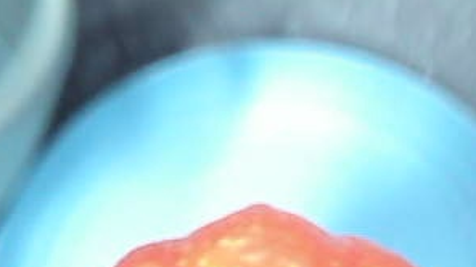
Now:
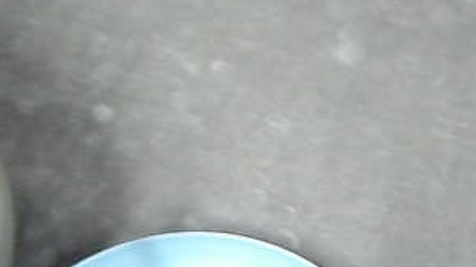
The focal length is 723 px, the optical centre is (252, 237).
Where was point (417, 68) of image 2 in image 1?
out of view
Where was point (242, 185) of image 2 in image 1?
out of view
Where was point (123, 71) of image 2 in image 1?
out of view
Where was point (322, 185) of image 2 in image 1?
out of view
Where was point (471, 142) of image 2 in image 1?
out of view
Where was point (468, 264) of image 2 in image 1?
out of view
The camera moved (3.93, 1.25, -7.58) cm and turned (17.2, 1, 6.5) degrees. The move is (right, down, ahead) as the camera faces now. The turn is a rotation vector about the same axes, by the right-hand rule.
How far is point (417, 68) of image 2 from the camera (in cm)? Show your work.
Match in image 1: out of view, so can't triangulate
Depth by eye ~ 41.5 cm
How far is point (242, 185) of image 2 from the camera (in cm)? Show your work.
Match in image 1: out of view, so can't triangulate
Depth by eye ~ 38.6 cm
